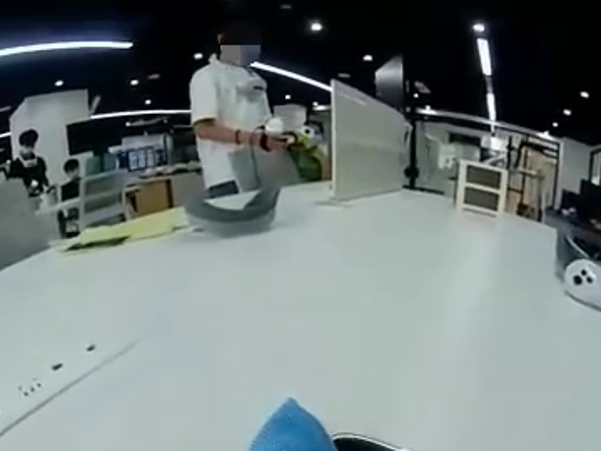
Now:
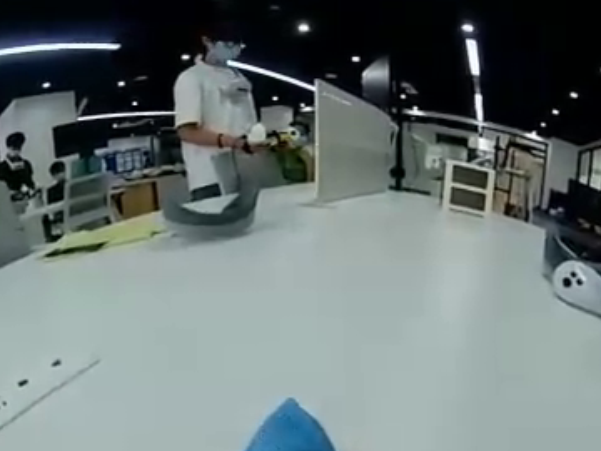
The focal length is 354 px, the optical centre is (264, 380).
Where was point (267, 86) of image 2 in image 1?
[281, 85]
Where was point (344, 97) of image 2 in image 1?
[360, 97]
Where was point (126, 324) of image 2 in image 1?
[151, 315]
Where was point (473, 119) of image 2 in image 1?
[485, 118]
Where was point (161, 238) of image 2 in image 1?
[182, 233]
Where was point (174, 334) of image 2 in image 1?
[200, 324]
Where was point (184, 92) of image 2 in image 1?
[200, 90]
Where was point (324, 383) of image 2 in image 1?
[347, 370]
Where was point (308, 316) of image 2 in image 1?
[329, 309]
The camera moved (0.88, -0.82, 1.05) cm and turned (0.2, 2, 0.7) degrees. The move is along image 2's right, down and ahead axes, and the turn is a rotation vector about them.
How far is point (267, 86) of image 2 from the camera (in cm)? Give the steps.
Same point in image 1: (281, 85)
Lens distortion: too large to triangulate
Depth by eye ≈ 468.2 cm
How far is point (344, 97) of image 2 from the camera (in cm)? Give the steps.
Same point in image 1: (360, 97)
Lens distortion: too large to triangulate
Depth by eye ≈ 77.5 cm
